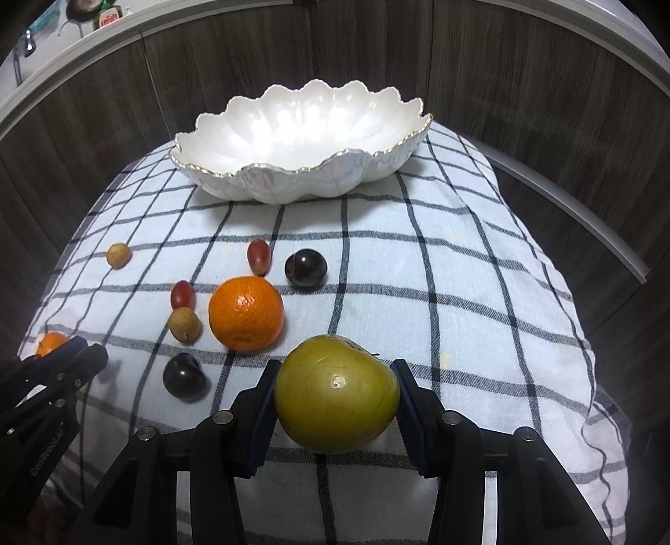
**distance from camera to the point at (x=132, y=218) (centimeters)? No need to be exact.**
It's about 27 cm away.

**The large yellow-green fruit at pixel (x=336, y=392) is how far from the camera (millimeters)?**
81 mm, roughly.

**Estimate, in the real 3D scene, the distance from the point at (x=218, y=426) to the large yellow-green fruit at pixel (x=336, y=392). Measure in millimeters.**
Somewhere around 39 mm.

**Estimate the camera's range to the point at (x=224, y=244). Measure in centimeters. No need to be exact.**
It's about 22 cm away.

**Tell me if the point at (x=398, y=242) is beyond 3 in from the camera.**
yes

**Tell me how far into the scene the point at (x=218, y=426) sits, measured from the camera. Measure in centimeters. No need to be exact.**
Looks like 7 cm.

